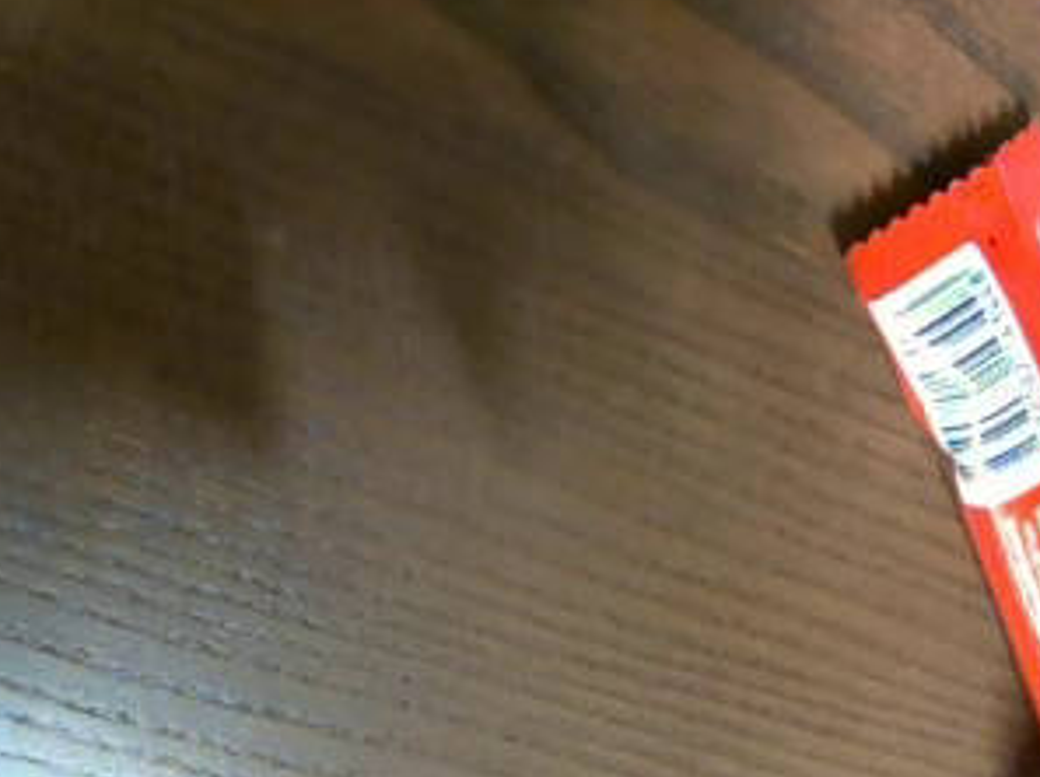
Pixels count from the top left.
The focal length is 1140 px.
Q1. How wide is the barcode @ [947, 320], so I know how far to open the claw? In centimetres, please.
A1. 1.6 centimetres.

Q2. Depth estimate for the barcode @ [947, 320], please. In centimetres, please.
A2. 14.7 centimetres.

